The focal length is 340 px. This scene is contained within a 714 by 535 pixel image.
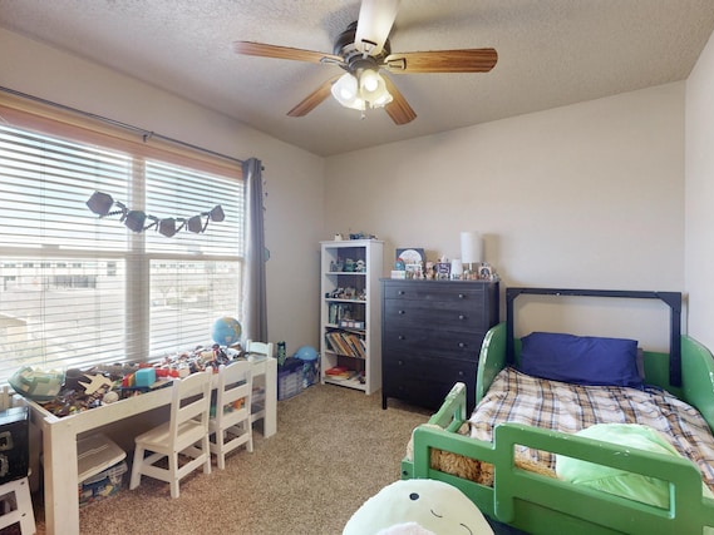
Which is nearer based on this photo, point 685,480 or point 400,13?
point 685,480

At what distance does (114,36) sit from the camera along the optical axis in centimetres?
179

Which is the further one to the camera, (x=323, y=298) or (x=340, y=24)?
(x=323, y=298)

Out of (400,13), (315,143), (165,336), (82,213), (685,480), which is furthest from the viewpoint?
(315,143)

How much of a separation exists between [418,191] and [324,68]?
1.52 meters

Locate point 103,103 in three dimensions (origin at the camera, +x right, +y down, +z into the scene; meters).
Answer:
(-1.59, -1.03, 2.07)

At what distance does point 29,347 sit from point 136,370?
53 centimetres

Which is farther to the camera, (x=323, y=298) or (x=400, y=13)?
(x=323, y=298)

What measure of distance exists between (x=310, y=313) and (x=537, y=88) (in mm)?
2837

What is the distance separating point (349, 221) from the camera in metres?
3.72

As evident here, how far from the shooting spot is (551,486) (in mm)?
1005

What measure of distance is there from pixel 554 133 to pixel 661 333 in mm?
1635

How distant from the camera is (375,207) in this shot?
3543 mm

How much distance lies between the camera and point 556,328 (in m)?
2.68

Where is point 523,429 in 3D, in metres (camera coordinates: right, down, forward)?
(0.51, 0.50, 1.05)

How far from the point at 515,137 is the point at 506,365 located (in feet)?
6.09

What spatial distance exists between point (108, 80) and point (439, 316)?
9.13 feet

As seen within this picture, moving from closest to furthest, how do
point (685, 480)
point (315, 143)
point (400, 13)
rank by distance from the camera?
1. point (685, 480)
2. point (400, 13)
3. point (315, 143)

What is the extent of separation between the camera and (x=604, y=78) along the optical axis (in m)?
2.24

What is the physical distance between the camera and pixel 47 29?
68.4 inches

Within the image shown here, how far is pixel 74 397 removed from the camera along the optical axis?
171 cm

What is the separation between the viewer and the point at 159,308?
2376 mm

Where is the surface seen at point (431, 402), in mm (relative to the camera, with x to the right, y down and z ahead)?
(593, 1089, 2733)
